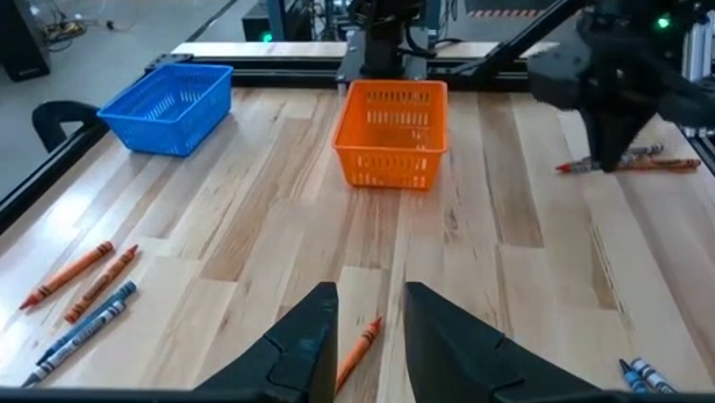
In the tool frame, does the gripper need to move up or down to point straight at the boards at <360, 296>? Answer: down
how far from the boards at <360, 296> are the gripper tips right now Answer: about 26.1 centimeters
